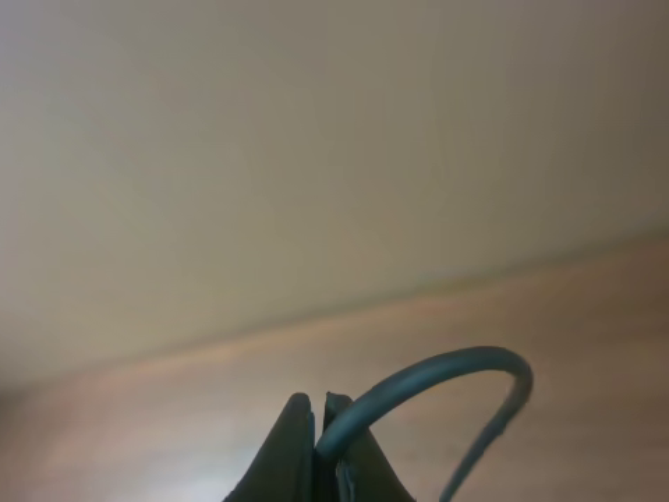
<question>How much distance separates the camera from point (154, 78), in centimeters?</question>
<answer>Around 47.7 centimeters.</answer>
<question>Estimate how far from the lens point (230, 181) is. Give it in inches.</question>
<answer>It's 22.2 inches away.</answer>
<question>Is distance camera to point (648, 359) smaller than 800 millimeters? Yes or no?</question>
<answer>yes</answer>
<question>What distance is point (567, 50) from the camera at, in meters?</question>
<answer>0.428 meters or so.</answer>
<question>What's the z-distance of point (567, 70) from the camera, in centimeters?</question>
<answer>Looks like 44.1 centimeters.</answer>
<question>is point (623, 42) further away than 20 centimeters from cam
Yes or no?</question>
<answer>yes</answer>
